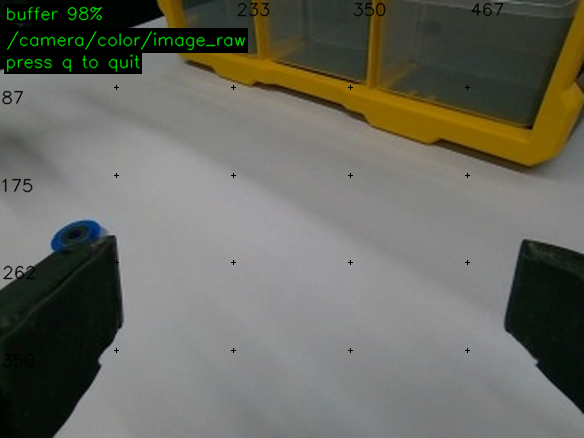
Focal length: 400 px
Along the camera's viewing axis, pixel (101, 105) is 15.4 inches out.
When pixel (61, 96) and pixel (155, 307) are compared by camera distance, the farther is pixel (61, 96).
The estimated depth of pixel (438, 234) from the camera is 8.9 inches.
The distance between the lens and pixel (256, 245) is 9.0 inches.
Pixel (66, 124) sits 14.3 inches from the camera.
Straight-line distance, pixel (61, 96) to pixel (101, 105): 2.7 inches.
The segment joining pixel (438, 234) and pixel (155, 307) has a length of 6.2 inches.
